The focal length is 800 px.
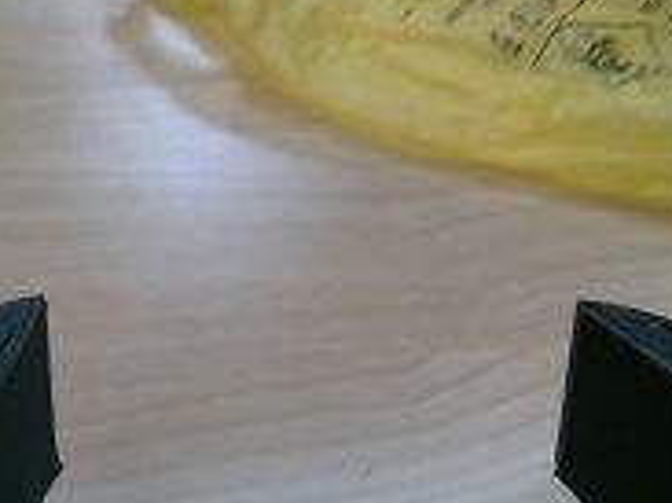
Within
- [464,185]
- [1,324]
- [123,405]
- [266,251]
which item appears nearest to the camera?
[1,324]

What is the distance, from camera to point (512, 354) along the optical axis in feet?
0.757

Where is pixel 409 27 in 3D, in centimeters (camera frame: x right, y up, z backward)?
(2.8, 8.8, -32.7)

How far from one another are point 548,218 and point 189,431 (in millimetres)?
148

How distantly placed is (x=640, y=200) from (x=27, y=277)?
20.8 cm

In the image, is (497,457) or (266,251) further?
(266,251)

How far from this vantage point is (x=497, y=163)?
0.960 feet

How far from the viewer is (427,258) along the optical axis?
9.88 inches

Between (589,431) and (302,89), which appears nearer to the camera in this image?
(589,431)

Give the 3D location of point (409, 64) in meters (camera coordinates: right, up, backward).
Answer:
(0.027, 0.071, -0.315)

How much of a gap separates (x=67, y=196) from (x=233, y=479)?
0.350 ft

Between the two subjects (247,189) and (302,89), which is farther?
(302,89)

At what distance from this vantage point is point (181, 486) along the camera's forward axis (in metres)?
0.179

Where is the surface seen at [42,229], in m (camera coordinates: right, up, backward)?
(-0.086, 0.007, -0.226)

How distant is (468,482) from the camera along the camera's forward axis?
7.78 inches

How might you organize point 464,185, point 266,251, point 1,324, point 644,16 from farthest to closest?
point 644,16
point 464,185
point 266,251
point 1,324

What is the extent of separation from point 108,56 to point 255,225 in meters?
0.101

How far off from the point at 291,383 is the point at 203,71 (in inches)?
5.57

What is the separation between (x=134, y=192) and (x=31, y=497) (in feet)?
0.541

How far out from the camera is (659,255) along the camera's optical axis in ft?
0.905

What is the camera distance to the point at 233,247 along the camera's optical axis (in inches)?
9.33

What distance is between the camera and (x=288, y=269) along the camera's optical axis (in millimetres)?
235

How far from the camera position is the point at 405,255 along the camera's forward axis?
0.250 m
